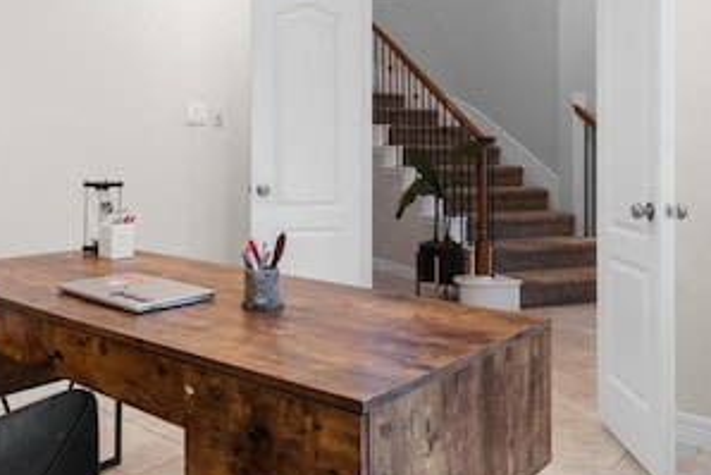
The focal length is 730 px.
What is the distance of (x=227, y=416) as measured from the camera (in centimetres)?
128

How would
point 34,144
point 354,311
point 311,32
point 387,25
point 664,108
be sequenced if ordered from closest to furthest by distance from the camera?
1. point 354,311
2. point 664,108
3. point 34,144
4. point 311,32
5. point 387,25

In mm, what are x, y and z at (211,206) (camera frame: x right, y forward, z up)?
(-863, 4227, 187)

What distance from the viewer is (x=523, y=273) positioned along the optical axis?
5.93 metres

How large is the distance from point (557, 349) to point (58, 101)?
10.5ft

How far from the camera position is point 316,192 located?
3.99 m

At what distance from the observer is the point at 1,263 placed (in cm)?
214

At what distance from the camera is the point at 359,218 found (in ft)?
13.5

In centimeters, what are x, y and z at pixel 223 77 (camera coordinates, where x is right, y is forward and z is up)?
(-80, 423, 97)

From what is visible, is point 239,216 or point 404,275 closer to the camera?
point 239,216

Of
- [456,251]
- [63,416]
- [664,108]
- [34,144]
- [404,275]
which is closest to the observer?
[63,416]

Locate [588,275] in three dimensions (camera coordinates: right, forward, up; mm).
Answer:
(1721, 5984, -250)

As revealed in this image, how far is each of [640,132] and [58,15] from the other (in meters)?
2.61

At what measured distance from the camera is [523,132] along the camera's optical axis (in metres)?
7.67

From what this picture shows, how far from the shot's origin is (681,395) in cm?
332

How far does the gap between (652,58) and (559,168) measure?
478cm

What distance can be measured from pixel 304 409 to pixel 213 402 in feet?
0.68

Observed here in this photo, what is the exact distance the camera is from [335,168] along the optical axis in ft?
13.2

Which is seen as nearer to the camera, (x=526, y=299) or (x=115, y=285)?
(x=115, y=285)

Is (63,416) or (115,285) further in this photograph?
(115,285)

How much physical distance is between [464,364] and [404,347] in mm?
116

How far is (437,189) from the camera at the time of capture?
543 centimetres

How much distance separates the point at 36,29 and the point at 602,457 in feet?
9.97
